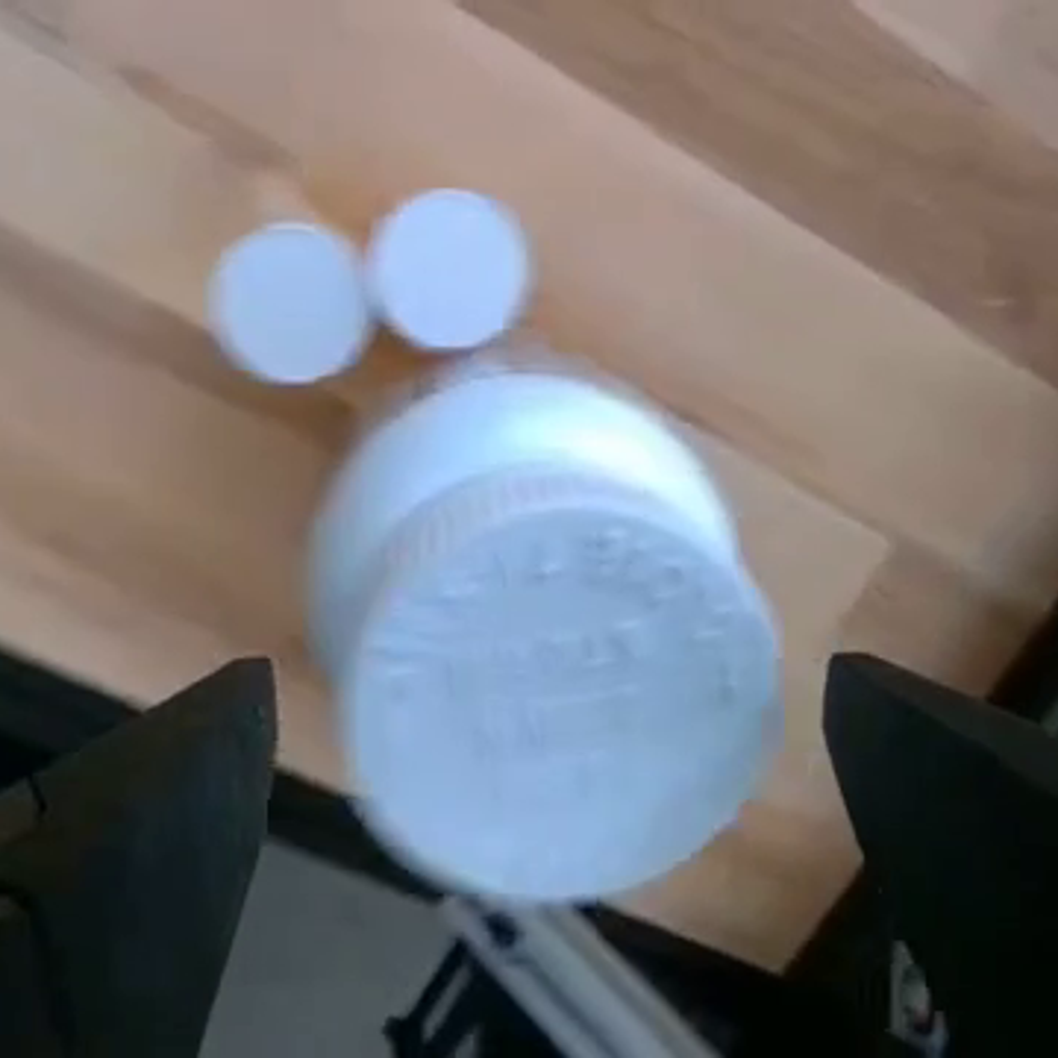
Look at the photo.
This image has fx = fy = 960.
- Is the width of the white cap at column 289, row 310 above 4 cm?
- Nope.
- How far into the scene is the white cap at column 289, row 310, counting from the camera in centimetres? A rough figure will do.
- 16 cm.
